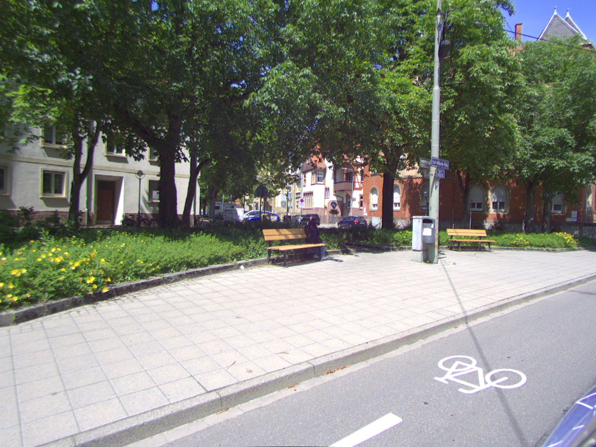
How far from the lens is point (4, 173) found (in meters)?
20.9

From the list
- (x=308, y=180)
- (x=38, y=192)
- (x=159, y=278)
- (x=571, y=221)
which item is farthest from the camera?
(x=308, y=180)

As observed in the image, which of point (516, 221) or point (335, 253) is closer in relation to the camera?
point (335, 253)

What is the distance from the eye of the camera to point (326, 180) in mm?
60583

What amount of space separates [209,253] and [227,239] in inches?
50.5

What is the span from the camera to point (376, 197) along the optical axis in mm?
42823

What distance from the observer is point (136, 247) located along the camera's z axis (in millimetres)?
6657

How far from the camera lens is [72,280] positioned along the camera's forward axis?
489 cm

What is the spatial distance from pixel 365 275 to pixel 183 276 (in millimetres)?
3810

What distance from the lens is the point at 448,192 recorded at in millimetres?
35926

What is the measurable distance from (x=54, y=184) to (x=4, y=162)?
10.0 feet

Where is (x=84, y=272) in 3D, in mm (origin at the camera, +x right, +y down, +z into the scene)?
(-2946, 643, 5047)

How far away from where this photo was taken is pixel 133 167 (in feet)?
87.0

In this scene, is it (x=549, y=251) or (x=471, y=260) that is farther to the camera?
(x=549, y=251)

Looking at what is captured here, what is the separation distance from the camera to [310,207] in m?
63.1

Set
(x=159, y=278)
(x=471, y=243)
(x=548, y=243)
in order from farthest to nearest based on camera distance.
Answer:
1. (x=548, y=243)
2. (x=471, y=243)
3. (x=159, y=278)

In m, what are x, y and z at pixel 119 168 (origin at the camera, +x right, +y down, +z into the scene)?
(-12.59, -3.72, 25.85)

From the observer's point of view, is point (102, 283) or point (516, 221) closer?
point (102, 283)

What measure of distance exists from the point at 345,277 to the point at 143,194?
23.2 meters

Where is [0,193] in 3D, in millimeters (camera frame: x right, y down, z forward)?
(-16871, -1625, 20672)

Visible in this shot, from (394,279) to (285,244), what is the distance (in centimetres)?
269

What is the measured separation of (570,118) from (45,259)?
2479 centimetres

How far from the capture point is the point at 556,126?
21210 mm
